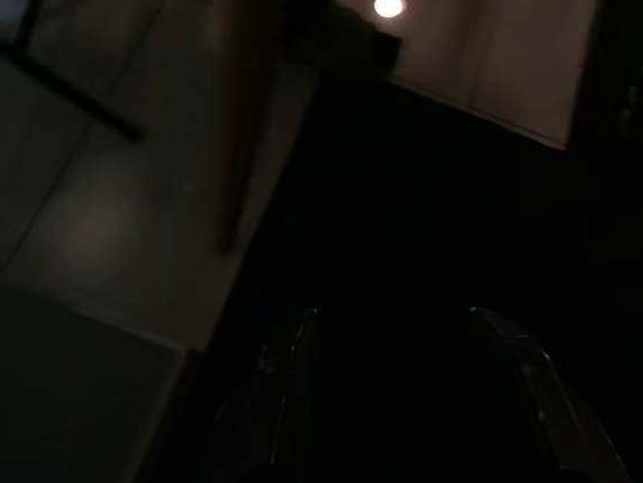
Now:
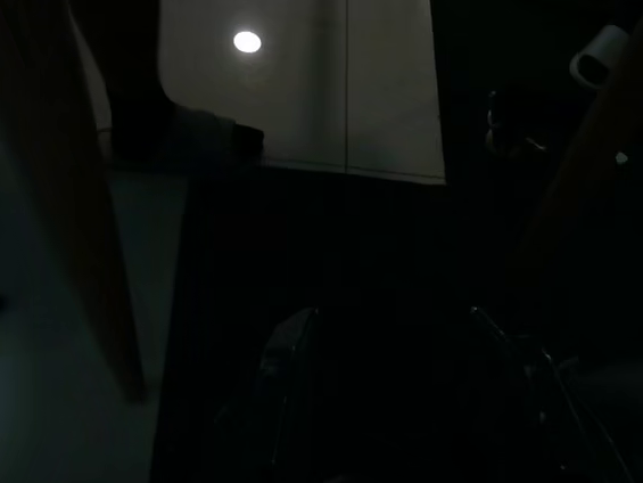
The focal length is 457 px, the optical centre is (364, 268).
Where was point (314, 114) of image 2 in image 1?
[454, 49]
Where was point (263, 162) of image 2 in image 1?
[391, 79]
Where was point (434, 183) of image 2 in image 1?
[552, 146]
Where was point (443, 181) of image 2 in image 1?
[562, 146]
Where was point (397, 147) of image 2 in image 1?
[525, 101]
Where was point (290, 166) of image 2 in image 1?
[415, 90]
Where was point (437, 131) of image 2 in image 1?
[572, 97]
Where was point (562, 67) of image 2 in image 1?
out of view
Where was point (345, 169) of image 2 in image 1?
[466, 107]
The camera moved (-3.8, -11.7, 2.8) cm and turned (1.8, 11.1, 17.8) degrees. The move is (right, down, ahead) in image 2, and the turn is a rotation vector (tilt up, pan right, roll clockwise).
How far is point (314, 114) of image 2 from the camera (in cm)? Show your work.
In image 1: (454, 49)
Lens distortion: small
Corrected for the turn = (454, 49) rotated by (-1.8, -11.1, -17.8) degrees = (298, 64)
Disparity in y = 64 - 114 = -50 px
Pixels from centre = 64 - 268 = -204 px
Depth = (focal length * move down - pixels from centre * move ahead) / disparity = (457 * (-11.7) - (-204) * 2.8) / (-50) = (-5346.9 - (-571.2)) / (-50) = -4775.7 / (-50) = 95.5 cm
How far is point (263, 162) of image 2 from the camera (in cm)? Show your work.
In image 1: (391, 79)
Lens distortion: small
Corrected for the turn = (391, 79) rotated by (-1.8, -11.1, -17.8) degrees = (246, 106)
Disparity in y = 106 - 162 = -56 px
Pixels from centre = 106 - 268 = -162 px
Depth = (focal length * move down - pixels from centre * move ahead) / disparity = (457 * (-11.7) - (-162) * 2.8) / (-56) = (-5346.9 - (-453.6)) / (-56) = -4893.3 / (-56) = 87.4 cm
